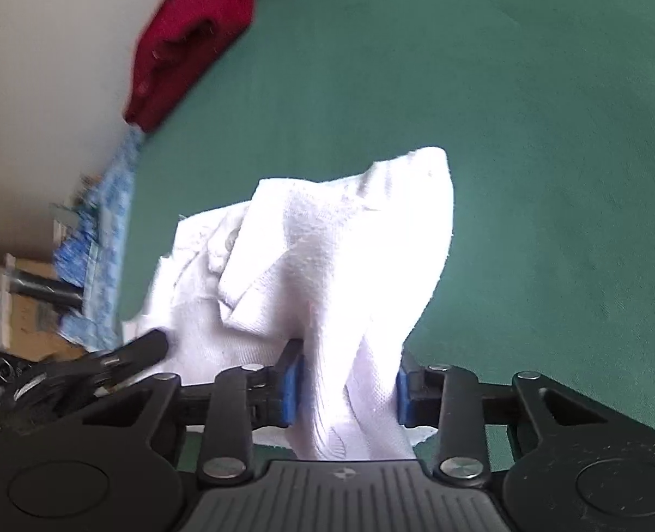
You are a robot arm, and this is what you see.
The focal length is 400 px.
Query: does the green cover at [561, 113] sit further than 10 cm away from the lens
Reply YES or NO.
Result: YES
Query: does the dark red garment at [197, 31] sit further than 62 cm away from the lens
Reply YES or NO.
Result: NO
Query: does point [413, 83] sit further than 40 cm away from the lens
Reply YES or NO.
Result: NO
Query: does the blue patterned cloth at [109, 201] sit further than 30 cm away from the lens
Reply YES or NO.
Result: YES
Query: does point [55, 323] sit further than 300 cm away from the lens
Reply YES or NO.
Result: NO
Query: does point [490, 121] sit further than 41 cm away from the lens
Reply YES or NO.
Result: NO
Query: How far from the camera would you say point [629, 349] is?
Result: 11.3 cm
